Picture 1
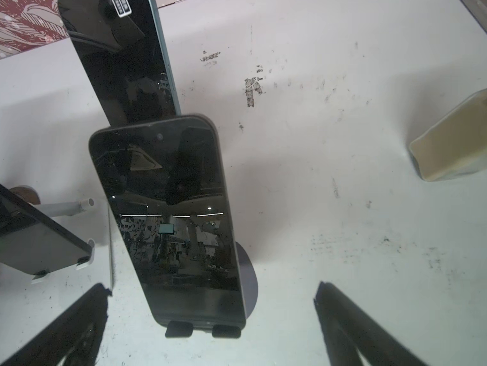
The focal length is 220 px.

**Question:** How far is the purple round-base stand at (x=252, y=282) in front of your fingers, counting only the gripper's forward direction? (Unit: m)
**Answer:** 0.086m

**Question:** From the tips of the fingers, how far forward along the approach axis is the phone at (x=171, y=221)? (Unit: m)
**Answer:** 0.041m

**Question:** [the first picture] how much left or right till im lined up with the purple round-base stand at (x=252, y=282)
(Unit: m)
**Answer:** 0.041m right

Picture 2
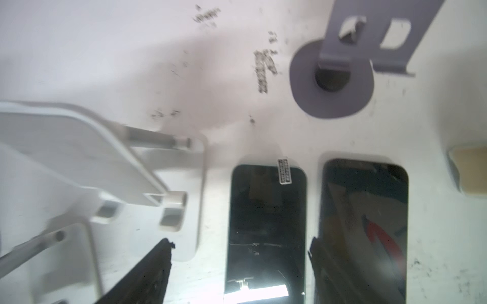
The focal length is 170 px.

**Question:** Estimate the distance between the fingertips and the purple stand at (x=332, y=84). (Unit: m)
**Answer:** 0.163m

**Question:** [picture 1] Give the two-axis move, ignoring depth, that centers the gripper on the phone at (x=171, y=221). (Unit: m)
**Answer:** 0.024m left / 0.005m up

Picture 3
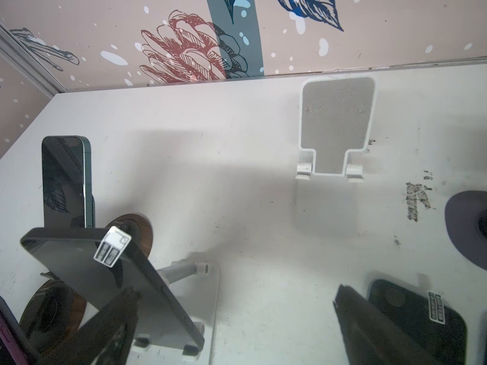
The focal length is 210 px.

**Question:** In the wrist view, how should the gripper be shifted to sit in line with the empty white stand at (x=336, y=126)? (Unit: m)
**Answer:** 0.098m right / 0.040m up

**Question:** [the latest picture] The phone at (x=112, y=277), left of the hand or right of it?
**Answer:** left

